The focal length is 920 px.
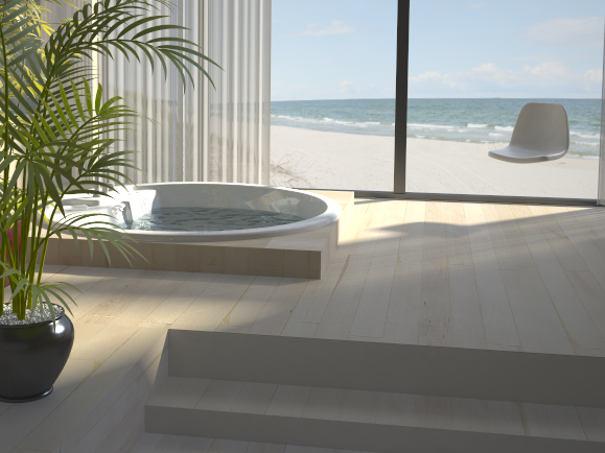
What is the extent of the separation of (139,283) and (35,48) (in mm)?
1488

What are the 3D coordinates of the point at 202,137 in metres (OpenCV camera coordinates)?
(-0.67, -0.59, 6.13)

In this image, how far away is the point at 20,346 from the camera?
8.40ft

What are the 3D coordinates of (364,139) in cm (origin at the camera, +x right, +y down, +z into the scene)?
(109, -154, 1631)

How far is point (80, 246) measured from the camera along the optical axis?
4193 mm

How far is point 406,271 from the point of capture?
422cm

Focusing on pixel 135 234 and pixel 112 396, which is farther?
pixel 135 234

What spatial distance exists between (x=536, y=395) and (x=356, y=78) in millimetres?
13298

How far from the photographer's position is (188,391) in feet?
10.6

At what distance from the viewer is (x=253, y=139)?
6124 mm

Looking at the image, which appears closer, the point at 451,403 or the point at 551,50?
the point at 451,403

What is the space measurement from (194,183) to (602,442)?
130 inches

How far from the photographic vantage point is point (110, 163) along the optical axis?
278 centimetres

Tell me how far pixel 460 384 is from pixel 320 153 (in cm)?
1326

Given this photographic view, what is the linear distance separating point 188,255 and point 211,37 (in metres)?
2.32

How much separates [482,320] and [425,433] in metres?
0.66

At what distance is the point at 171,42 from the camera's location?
6024 mm

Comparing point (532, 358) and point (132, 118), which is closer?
point (532, 358)

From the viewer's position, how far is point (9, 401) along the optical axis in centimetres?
265

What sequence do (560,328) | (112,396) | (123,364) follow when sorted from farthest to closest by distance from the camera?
(560,328) > (123,364) > (112,396)

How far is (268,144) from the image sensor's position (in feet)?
20.0

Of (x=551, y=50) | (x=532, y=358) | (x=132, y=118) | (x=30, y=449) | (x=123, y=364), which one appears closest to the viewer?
(x=30, y=449)

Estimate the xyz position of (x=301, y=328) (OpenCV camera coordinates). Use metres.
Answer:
(-0.01, 0.36, 3.38)
